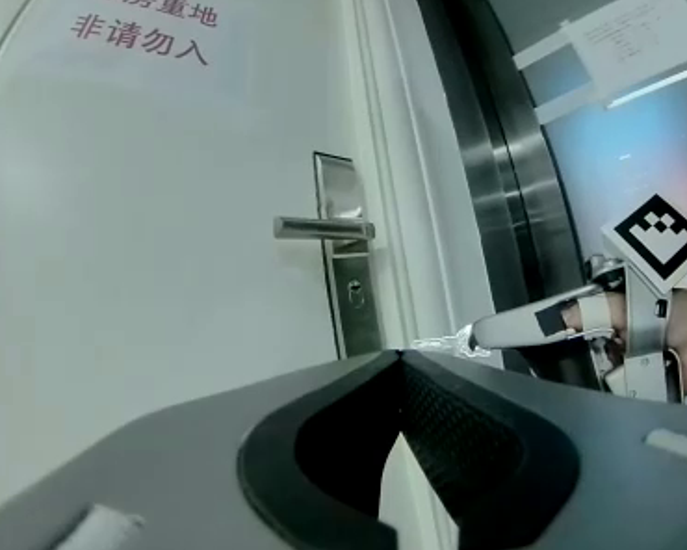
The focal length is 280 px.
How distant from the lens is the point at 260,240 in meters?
0.328

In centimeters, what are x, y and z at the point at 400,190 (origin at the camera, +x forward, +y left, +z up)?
(42.0, -8.8, 13.3)

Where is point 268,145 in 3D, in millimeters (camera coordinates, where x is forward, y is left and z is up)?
(345, 104, 166)

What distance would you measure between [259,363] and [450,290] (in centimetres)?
29.7

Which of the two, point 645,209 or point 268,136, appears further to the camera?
point 268,136

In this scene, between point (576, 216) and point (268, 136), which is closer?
point (268, 136)

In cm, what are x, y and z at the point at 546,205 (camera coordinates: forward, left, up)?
(54.2, -48.3, 15.3)

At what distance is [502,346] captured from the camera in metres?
0.191

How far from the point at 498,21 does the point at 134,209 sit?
3.321ft

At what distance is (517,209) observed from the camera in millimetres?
559

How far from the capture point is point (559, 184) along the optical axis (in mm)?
511

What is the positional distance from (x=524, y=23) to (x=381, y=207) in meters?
0.757

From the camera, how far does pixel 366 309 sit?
1.287 ft

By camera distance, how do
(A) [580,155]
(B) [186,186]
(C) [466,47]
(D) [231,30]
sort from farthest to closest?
(C) [466,47] > (A) [580,155] > (D) [231,30] > (B) [186,186]

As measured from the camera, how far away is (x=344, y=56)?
44.5 cm

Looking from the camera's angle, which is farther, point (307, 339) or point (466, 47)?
point (466, 47)

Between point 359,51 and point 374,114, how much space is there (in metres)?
0.153

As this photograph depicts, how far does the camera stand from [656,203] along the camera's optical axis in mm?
116

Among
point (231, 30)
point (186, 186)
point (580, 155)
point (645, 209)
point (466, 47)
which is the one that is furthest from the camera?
point (466, 47)

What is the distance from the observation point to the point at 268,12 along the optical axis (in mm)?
354

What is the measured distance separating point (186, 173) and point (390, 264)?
286 millimetres

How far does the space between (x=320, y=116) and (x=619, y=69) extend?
701 mm

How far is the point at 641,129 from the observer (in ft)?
1.110
